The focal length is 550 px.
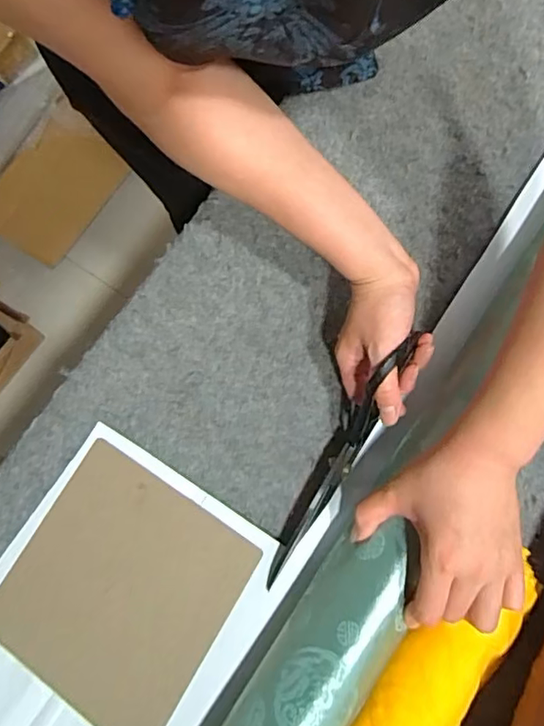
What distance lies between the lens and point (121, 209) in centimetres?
138.0

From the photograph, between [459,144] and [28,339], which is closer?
[459,144]

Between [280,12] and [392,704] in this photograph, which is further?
[392,704]

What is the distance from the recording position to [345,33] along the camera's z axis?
258mm

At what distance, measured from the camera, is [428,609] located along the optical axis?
38.6 cm

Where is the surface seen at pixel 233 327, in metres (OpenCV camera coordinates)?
(-0.038, -0.037, 0.545)

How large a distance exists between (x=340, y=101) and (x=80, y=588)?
1.785ft

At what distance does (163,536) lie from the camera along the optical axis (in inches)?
20.33

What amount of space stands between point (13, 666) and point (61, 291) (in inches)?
46.73

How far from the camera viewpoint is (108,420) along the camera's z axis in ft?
1.775

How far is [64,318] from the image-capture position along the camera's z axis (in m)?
1.540

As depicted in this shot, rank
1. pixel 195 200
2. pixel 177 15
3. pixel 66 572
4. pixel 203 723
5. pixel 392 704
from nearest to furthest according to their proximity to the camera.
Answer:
pixel 177 15
pixel 392 704
pixel 203 723
pixel 66 572
pixel 195 200

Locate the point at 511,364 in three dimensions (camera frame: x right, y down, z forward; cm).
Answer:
(15.6, 0.0, 35.8)

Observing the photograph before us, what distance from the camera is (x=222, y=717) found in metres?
0.457

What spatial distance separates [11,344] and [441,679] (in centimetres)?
119.0

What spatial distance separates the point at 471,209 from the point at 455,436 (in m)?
0.256

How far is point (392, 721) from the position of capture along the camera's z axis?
0.413m

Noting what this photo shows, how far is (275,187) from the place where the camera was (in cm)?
40.2

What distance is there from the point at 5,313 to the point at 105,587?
1.012m

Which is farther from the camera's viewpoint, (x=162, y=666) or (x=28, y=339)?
(x=28, y=339)

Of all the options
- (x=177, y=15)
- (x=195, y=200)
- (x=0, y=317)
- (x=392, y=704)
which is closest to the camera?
(x=177, y=15)

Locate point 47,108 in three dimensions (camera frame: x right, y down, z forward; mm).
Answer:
(-547, -619, 1287)

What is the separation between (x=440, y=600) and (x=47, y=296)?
1401 mm
